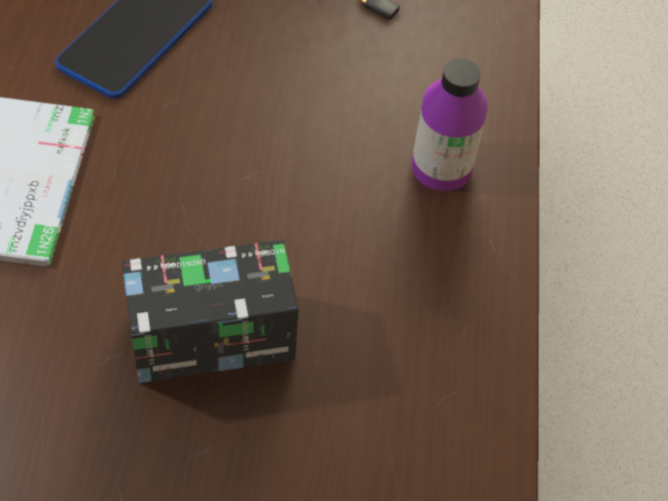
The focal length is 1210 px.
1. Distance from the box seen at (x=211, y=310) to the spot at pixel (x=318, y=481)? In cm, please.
14.8 cm
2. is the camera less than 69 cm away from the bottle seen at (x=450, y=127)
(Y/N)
N
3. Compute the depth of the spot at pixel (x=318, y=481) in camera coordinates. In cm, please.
88.8 cm
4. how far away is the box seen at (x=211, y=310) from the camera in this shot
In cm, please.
87.7 cm
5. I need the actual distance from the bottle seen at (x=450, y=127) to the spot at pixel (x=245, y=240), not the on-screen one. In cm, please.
19.3 cm
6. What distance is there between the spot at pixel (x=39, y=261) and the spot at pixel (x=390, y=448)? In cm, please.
31.9 cm
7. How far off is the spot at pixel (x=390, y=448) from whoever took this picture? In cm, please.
90.6 cm
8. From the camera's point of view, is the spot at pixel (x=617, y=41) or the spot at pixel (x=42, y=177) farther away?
the spot at pixel (x=617, y=41)
